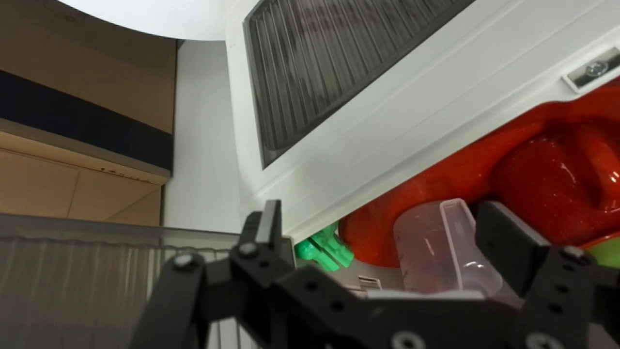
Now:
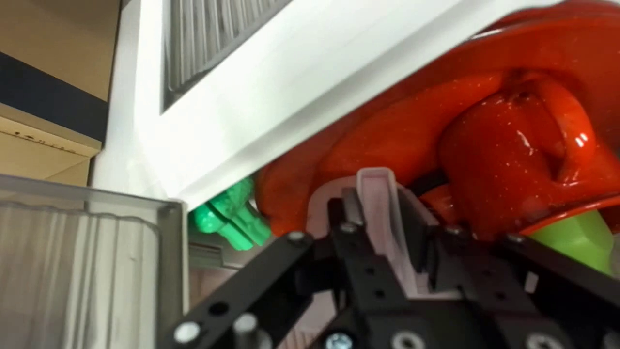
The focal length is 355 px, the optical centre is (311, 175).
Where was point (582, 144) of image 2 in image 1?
[615, 180]
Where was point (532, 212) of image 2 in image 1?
[579, 234]
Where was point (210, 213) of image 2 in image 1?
[310, 245]
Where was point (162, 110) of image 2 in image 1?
[263, 166]
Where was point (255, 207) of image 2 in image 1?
[338, 236]
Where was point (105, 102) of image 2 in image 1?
[171, 134]
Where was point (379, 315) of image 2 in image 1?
on the gripper
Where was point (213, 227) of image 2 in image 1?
[312, 255]
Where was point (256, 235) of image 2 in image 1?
[342, 259]
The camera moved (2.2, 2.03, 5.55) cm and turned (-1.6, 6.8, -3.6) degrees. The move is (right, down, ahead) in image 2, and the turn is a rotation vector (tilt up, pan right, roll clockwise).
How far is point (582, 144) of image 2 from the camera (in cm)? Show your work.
In image 1: (615, 180)
Lens distortion: small
With the camera's turn undone = (615, 180) rotated by (1.6, -6.8, 3.6) degrees = (548, 186)
Disparity in y = 186 - 144 = 42 px
Pixels from centre = 186 - 175 = 11 px
Depth = (focal length * move down - pixels from centre * move ahead) / disparity = (355 * 2.03 - 11 * 5.55) / 42 = (720.65 - 61.05) / 42 = 659.6 / 42 = 15.7 cm
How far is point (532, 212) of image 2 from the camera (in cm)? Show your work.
In image 1: (579, 234)
Lens distortion: small
With the camera's turn undone = (579, 234) rotated by (1.6, -6.8, 3.6) degrees = (514, 234)
Disparity in y = 234 - 212 = 22 px
Pixels from centre = 234 - 175 = 59 px
Depth = (focal length * move down - pixels from centre * move ahead) / disparity = (355 * 2.03 - 59 * 5.55) / 22 = (720.65 - 327.45) / 22 = 393.2 / 22 = 17.9 cm
